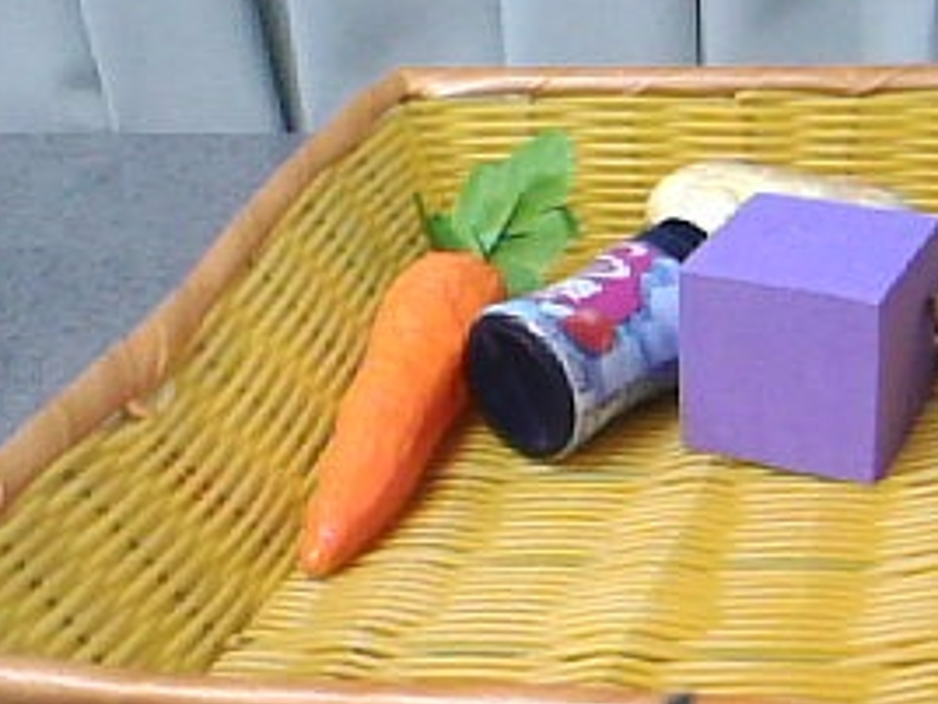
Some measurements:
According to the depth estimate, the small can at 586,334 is 49.5 cm from the camera.
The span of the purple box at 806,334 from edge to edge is 7.7 cm.
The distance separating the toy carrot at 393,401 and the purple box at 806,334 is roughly 11.9 cm.
